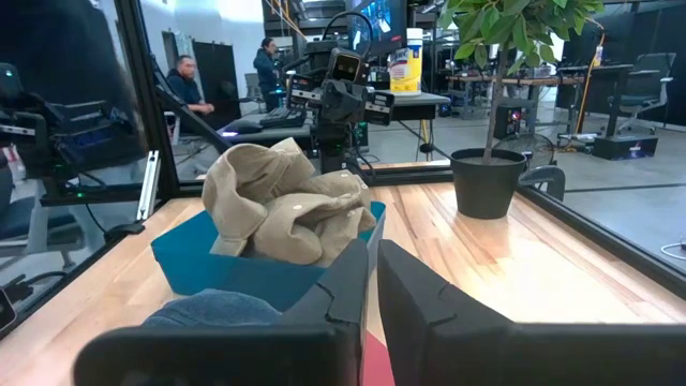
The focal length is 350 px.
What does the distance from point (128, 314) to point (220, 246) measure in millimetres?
131

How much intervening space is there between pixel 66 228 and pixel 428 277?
6.640 feet

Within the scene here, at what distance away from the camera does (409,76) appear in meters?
1.195

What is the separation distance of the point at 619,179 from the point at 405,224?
13.232ft

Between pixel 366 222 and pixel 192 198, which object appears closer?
pixel 366 222

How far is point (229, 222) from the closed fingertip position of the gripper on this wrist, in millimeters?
268

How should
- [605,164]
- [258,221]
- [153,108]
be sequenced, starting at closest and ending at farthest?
[258,221]
[153,108]
[605,164]

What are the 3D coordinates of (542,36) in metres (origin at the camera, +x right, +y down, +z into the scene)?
(0.263, -0.206, 0.444)

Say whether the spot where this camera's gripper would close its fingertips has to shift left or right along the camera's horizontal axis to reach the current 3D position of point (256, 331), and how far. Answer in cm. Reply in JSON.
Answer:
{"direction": "left", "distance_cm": 1.9}

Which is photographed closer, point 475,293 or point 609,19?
point 475,293

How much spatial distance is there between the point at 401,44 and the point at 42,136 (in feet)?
3.053

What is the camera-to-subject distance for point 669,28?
160.83 inches

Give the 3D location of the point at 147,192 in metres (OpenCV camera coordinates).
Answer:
(-0.388, -0.007, 0.694)

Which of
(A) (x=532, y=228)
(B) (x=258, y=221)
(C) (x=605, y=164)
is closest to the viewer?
(B) (x=258, y=221)

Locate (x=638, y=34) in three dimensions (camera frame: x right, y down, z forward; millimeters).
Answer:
(3678, -1984, 4226)

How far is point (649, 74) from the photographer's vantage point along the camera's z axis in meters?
4.291

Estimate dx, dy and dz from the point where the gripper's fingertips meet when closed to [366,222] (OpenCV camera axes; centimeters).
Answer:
(2.0, 1.2, 29.4)

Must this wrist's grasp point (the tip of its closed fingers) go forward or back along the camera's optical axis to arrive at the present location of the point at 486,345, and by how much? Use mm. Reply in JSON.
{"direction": "back", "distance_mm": 64}

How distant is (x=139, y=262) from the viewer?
508mm

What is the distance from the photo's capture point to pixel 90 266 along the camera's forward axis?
506 millimetres

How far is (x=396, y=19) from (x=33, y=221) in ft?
5.559

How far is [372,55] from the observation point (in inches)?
47.85

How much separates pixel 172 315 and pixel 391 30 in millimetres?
1096

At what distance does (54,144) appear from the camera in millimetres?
729

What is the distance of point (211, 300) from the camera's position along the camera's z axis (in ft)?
0.622

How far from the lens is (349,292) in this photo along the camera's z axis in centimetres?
6.9

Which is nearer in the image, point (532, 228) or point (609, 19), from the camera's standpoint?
point (532, 228)
